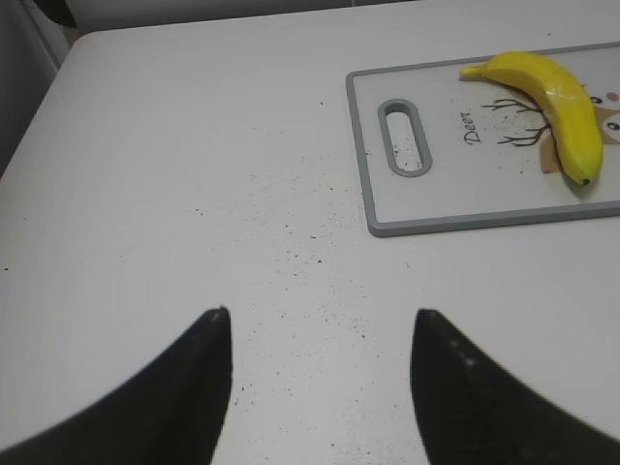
- Looking at the image, is the cutting board @ (470, 162) situated on the gripper's left or right? Answer in a sentence.
- Relative to the gripper, the cutting board @ (470, 162) is on the right.
- can u tell if the banana @ (563, 99) is left or right of gripper
Answer in a sentence.
- From the hand's current position, the banana @ (563, 99) is to the right.
- remaining fingertip advance to the banana @ (563, 99)? Answer in a sentence.
- The banana @ (563, 99) lies ahead of the gripper tips, along the gripper axis, by 0.342 m.
- Along the approach axis, how far is the cutting board @ (470, 162) ahead of the jaws? Answer in a sentence.
- The cutting board @ (470, 162) lies ahead of the gripper tips, along the gripper axis, by 0.326 m.
- From the gripper's perspective, how far above or below its aim is the banana @ (563, 99)? Answer in a sentence.
- On the wrist cam picture, the banana @ (563, 99) is away from where the fingers aim, vertically, by 0.022 m up.
